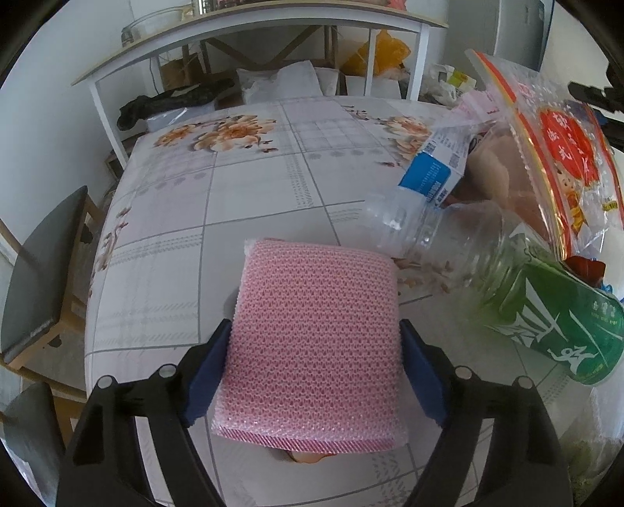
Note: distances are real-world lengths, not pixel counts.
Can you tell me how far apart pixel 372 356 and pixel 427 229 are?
0.067 meters

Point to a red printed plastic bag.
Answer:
(566, 156)

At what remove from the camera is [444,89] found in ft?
3.294

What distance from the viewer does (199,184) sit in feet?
0.726

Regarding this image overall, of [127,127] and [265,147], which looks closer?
[265,147]

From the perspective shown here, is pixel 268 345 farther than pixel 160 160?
No

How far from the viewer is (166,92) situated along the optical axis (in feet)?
2.288

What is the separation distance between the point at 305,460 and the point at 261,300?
8.5 centimetres

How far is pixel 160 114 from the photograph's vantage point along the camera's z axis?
2.144 feet

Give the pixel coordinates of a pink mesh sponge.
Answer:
(316, 343)

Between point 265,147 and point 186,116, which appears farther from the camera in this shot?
point 186,116

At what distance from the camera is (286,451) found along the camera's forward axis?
0.304 ft

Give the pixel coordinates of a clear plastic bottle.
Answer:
(441, 234)

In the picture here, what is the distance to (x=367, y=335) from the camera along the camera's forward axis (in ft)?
0.323

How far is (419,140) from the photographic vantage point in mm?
283

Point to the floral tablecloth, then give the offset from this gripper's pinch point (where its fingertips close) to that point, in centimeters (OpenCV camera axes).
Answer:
[195,203], offset (-10.9, -9.1, 7.2)

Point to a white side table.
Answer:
(419, 64)

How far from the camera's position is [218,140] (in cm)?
28.6

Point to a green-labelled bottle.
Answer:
(562, 324)

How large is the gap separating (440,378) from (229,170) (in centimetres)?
25.6

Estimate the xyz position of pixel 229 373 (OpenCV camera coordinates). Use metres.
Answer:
(-0.035, 0.046, 0.090)

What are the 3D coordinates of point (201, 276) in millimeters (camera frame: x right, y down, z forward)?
(-76, 9, 154)

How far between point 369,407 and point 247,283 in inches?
3.11
